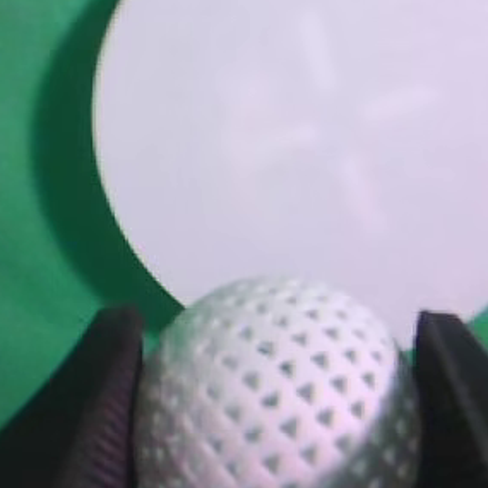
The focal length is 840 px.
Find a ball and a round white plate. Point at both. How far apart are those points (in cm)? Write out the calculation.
Ball: pixel (278, 427), depth ≈ 9.6 cm
Round white plate: pixel (334, 84), depth ≈ 20.9 cm
Gap across the image ≈ 5.1 cm
Depth gap = 20.9 - 9.6 = 11.3 cm
Distance = √(gap across the image² + depth gap²) = √(5.1² + 11.3²) = 12.4 cm
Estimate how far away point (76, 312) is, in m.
0.225
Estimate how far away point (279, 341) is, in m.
0.101
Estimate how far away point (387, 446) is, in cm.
9.9
